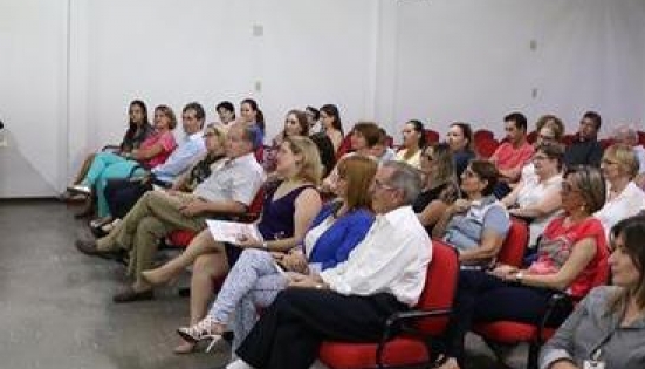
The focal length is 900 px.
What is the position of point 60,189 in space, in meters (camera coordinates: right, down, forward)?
(-2.76, 0.05, 9.28)

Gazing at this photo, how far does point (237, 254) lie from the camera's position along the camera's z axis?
4.53m

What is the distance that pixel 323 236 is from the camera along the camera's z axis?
4.01 m

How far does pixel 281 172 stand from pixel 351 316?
1.40 meters

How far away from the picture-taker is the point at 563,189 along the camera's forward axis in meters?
4.07

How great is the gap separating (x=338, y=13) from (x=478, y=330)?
6963mm

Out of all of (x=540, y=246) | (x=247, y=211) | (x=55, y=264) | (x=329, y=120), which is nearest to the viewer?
(x=540, y=246)

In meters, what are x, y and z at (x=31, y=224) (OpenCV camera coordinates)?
(-2.61, 0.35, 7.87)

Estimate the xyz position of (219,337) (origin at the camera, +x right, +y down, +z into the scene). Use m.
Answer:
(-0.51, 0.76, 4.40)

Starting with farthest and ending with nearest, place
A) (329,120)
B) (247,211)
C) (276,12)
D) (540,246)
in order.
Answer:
(276,12) → (329,120) → (247,211) → (540,246)

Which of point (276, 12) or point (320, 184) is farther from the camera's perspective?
point (276, 12)

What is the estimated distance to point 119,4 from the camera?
928cm

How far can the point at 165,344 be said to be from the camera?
4.60m

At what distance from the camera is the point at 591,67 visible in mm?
12120

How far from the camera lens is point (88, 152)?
9.32 meters

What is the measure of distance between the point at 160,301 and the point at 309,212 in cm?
143

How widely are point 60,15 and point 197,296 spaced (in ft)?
17.9

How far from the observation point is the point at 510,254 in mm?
4471

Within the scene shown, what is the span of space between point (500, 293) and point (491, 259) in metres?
0.54

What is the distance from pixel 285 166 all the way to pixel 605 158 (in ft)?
6.17

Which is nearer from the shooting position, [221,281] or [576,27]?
[221,281]

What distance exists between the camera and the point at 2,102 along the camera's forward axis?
8.97m

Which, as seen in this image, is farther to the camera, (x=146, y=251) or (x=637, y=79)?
(x=637, y=79)
